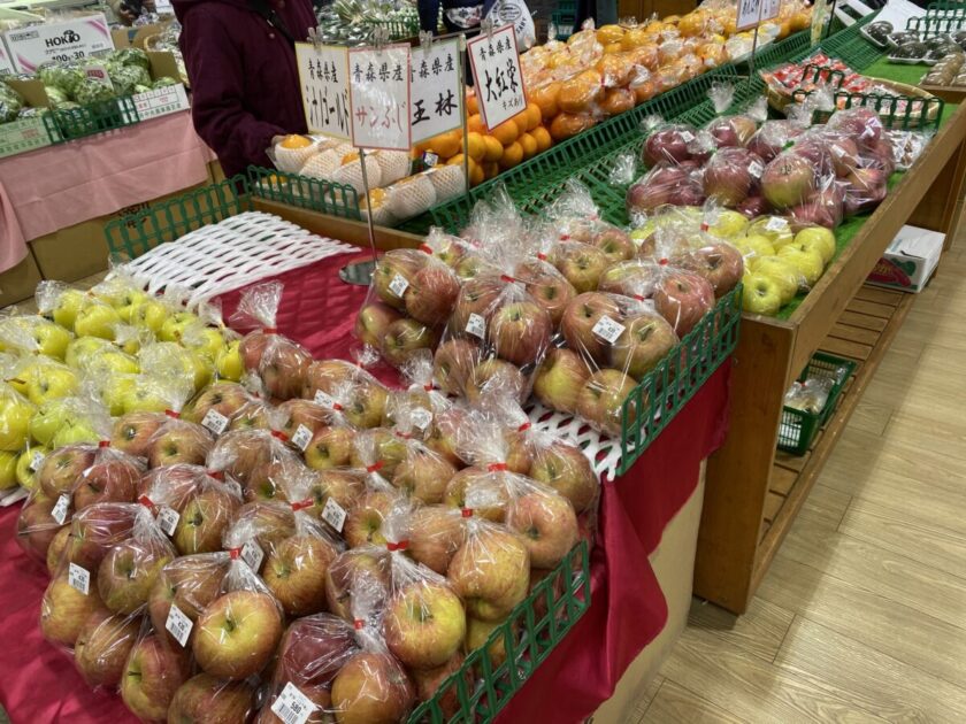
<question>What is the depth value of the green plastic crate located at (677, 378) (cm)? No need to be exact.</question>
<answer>Roughly 129 centimeters.</answer>
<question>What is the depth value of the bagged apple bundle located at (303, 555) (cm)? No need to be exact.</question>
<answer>Roughly 105 centimeters.</answer>
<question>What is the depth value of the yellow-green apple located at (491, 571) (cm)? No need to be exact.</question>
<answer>Roughly 102 centimeters.</answer>
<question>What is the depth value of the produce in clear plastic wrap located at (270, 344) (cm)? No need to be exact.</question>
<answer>Roughly 139 centimeters.</answer>
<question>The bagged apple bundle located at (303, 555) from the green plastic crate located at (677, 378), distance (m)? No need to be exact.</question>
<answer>Roughly 0.51 meters.</answer>
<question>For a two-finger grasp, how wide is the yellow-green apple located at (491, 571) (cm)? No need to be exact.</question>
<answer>Roughly 9 centimeters.</answer>
